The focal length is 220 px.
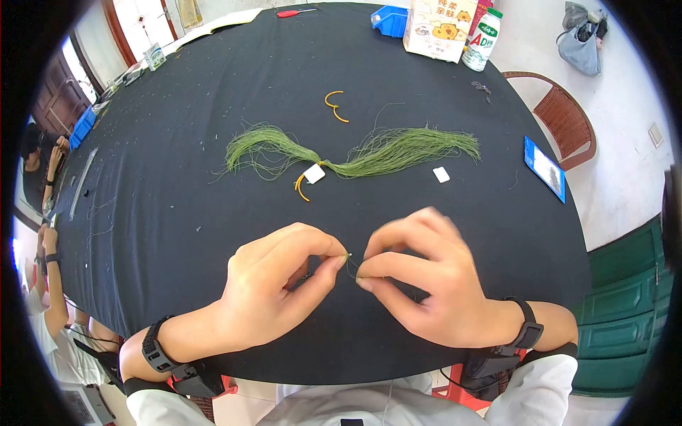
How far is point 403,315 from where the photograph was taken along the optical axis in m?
0.14

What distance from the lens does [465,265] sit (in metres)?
0.13

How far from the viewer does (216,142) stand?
0.26m

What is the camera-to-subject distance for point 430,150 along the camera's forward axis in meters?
0.28

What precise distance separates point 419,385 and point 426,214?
40.7 cm

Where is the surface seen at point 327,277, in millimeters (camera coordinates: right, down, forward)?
(-14, 39, 143)

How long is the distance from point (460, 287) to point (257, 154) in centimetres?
26.2

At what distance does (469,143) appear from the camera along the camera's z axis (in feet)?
0.94

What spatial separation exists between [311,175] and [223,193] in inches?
4.44

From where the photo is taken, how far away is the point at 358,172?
253mm

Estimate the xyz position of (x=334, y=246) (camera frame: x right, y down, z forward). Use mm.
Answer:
(-9, 18, 145)

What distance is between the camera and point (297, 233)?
0.13m

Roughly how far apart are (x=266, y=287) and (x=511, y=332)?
20.8 cm

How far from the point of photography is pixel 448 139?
28.4cm

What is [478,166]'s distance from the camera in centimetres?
27.5

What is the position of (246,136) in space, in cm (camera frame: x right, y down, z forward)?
(-14.1, -11.6, 26.5)
